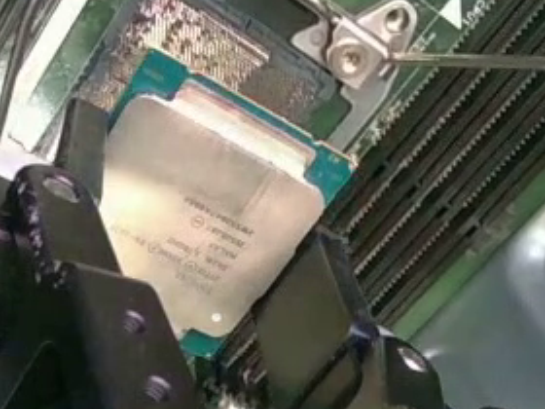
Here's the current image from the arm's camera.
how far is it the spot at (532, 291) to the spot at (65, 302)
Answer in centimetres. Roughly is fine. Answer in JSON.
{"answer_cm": 15}
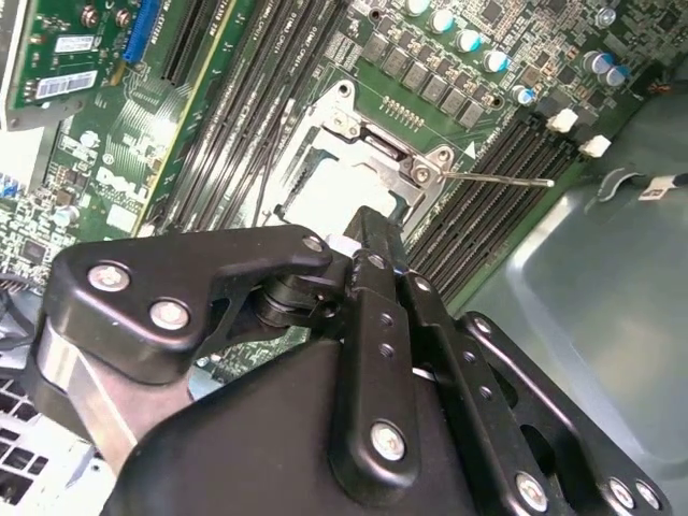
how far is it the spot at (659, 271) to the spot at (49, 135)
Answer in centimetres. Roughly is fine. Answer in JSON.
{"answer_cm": 27}
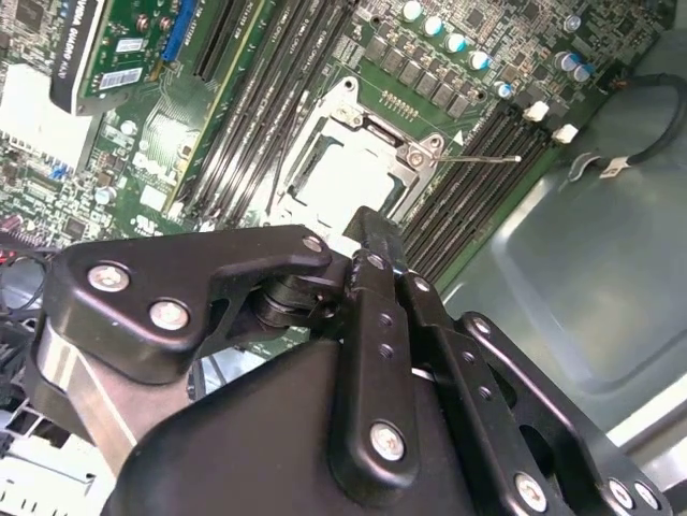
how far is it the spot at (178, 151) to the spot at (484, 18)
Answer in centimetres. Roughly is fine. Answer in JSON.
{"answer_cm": 18}
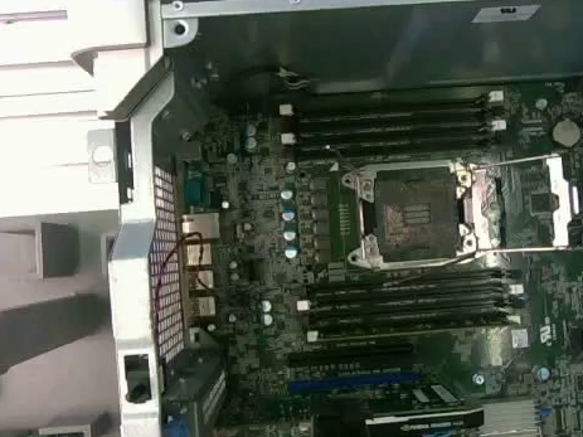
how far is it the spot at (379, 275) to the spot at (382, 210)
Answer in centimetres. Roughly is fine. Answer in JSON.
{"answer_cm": 5}
